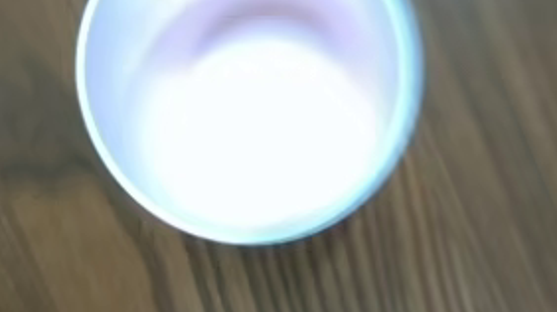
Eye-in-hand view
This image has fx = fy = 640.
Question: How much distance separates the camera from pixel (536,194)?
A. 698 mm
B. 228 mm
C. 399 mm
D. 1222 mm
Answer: B

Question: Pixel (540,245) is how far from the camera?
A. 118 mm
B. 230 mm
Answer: B

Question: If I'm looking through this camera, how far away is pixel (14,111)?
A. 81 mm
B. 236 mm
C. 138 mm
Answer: B

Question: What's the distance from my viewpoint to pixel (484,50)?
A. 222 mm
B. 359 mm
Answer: A

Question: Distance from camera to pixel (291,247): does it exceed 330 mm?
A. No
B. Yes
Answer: A

